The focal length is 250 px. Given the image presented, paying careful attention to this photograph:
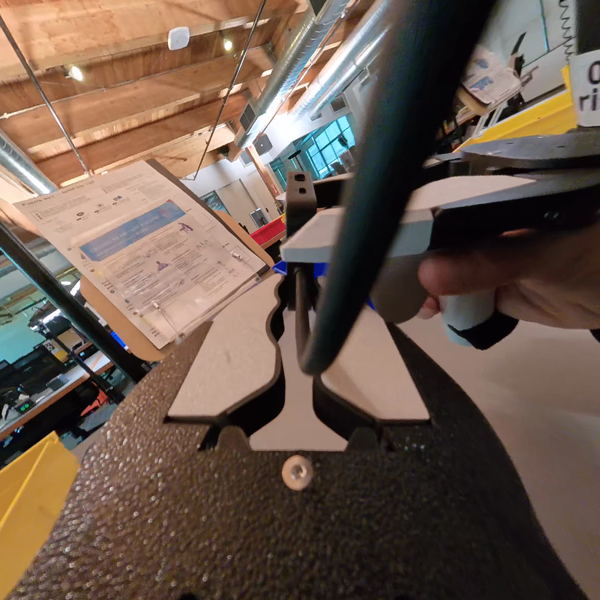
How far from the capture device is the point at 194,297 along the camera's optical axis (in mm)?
511

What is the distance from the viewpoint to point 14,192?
3.390 metres

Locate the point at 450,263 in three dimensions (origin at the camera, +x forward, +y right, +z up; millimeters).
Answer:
(101, 60, 15)

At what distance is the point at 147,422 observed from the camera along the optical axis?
6.1 centimetres

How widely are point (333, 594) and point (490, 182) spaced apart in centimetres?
12.5

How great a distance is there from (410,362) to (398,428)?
22 mm

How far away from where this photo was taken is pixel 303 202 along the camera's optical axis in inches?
4.21

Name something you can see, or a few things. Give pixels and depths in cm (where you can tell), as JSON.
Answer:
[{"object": "grey counter", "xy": [519, 406], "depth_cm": 18.3}, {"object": "thick black cable", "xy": [373, 182]}]

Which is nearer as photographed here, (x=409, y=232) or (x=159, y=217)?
(x=409, y=232)

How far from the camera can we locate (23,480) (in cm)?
35.4

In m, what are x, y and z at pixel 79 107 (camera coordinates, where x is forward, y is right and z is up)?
(3.337, -2.927, 2.554)

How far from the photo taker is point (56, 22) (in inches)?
90.58

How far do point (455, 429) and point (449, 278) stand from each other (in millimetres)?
62

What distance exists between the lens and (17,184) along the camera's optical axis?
3.367 m

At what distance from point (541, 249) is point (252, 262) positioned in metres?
0.531

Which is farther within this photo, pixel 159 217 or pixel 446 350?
pixel 159 217

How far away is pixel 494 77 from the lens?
0.933 m

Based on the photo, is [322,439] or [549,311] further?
[322,439]
